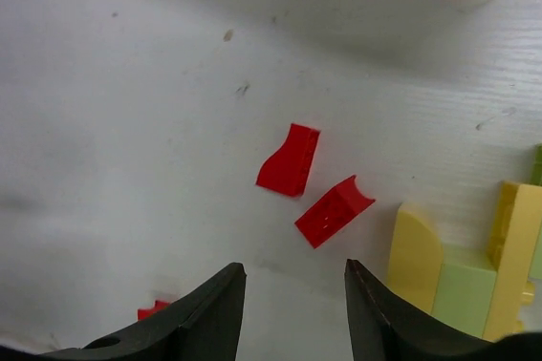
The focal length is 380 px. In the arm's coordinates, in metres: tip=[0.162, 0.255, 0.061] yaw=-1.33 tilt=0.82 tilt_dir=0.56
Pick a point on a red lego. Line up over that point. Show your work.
Red lego: pixel (342, 202)
Where the gripper would land: (322, 252)
Gap right in the image ≈ 0.014 m
Gap up in the image ≈ 0.025 m
Image right, in the arm's axes = (cos(yaw), sin(yaw)) = (cos(-1.33), sin(-1.33)) = (0.238, -0.971)
Image up, in the arm's axes = (-sin(yaw), cos(yaw)) = (0.971, 0.238)
Move = gap right × image right + gap up × image up = 0.014 × (0.238, -0.971) + 0.025 × (0.971, 0.238) = (0.028, -0.008) m
Target = tip + move = (0.162, 0.255) + (0.028, -0.008) = (0.190, 0.247) m
Length of the move = √(0.028² + (-0.008)²) = 0.029 m
Lined up already (within 0.02 m)? 0.029 ≥ 0.02, so no
